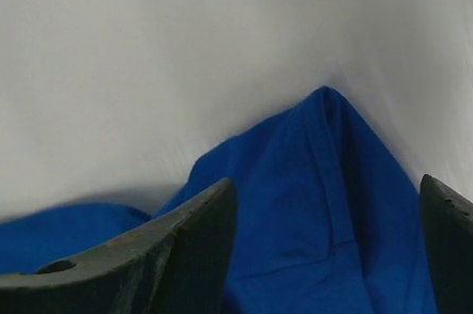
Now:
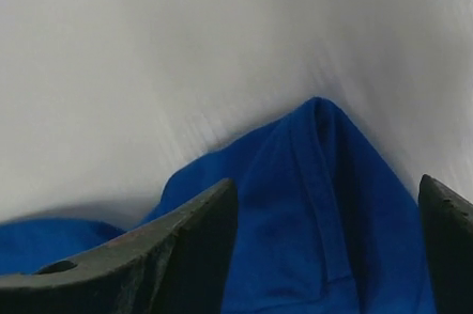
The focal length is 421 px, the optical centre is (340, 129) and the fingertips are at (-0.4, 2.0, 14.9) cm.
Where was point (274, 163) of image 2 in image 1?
[287, 143]
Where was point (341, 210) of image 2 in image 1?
[346, 186]
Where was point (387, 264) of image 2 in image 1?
[387, 236]
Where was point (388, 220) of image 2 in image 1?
[388, 194]
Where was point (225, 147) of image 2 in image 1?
[244, 133]
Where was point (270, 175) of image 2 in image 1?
[283, 153]
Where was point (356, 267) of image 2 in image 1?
[359, 234]
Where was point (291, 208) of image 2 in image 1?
[302, 183]
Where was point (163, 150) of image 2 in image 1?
[186, 139]
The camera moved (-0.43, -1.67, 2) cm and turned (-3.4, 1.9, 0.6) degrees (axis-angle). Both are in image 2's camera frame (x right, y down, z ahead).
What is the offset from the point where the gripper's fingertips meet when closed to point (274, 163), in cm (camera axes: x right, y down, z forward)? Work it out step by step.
Same point in image 1: (287, 143)
Lens distortion: small
With the camera's turn undone = (287, 143) rotated by (3.4, -1.9, -0.6) degrees = (273, 119)
Disparity in y = 119 − 163 = -44 px
Pixels from centre = 119 − 129 = -10 px
Depth = (focal length × move down − pixels from centre × move ahead) / disparity = (421 × (-1.67) − (-10) × 2) / (-44) = (-703.07 − (-20)) / (-44) = -683.07 / (-44) = 15.5 cm
Right of the camera = (x − centre x) × depth / focal length = (274 − 340) × 15.5 / 421 = -2.4 cm
Down from the camera = (y − centre y) × depth / focal length = (163 − 129) × 15.5 / 421 = 1.3 cm
Offset = (right, down, depth) − fingertips = (-2.4, 1.3, 15.5) − (-0.4, 2.0, 14.9) = (-2.0, -0.7, 0.6) cm
Would closing now pinch that exact spot? maybe
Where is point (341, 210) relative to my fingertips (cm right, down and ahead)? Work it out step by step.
Same point in image 1: (346, 186)
Lens distortion: small
With the camera's turn undone = (346, 186) rotated by (3.4, -1.9, -0.6) degrees = (333, 161)
Disparity in y = 161 − 210 = -49 px
Pixels from centre = 161 − 129 = 32 px
Depth = (focal length × move down − pixels from centre × move ahead) / disparity = (421 × (-1.67) − 32 × 2) / (-49) = (-703.07 − 64) / (-49) = -767.07 / (-49) = 15.7 cm
Right of the camera = (x − centre x) × depth / focal length = (341 − 340) × 15.7 / 421 = 0.0 cm
Down from the camera = (y − centre y) × depth / focal length = (210 − 129) × 15.7 / 421 = 3.0 cm
Offset = (right, down, depth) − fingertips = (0.0, 3.0, 15.7) − (-0.4, 2.0, 14.9) = (0.4, 1.0, 0.8) cm
Would closing now pinch that exact spot? maybe
